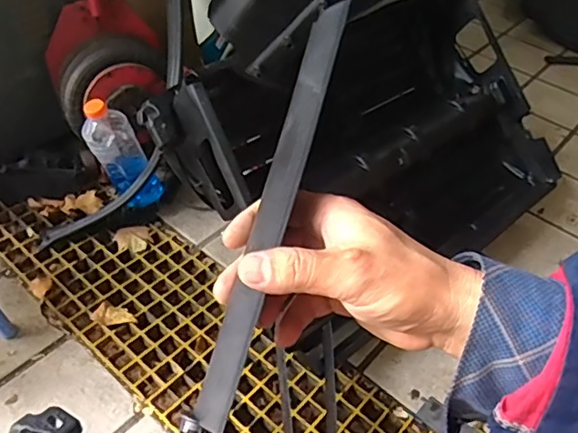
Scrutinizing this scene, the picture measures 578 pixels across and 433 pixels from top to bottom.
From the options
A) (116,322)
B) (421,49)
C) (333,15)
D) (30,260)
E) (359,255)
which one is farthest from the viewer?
(421,49)

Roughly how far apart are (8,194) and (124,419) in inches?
24.52

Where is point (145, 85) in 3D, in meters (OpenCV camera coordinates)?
(-0.311, -0.285, 1.216)

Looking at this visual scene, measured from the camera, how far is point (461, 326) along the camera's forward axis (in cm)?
32.2

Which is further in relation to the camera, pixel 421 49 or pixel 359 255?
pixel 421 49

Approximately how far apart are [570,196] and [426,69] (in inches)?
19.57

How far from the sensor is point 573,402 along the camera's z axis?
304mm

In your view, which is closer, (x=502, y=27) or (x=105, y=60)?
(x=105, y=60)

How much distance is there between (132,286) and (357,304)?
0.910 metres

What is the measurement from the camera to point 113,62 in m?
1.190

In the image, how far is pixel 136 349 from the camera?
40.81 inches

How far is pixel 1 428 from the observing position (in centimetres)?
91.1

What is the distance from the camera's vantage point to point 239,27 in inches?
17.44

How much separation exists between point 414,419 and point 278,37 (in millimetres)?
749

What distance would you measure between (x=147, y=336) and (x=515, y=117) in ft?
3.156

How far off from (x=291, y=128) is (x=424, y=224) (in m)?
0.866

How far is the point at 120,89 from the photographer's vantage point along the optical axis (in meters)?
1.176

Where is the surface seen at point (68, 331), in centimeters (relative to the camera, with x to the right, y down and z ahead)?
(-40.6, 21.2, 104.9)

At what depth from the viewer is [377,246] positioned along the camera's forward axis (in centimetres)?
32.0

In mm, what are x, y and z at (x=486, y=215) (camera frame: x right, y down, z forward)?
(446, -3, 1255)

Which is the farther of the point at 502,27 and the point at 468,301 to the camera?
the point at 502,27

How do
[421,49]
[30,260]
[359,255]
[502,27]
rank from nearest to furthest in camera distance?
[359,255] → [30,260] → [421,49] → [502,27]

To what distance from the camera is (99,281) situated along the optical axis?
3.755 feet
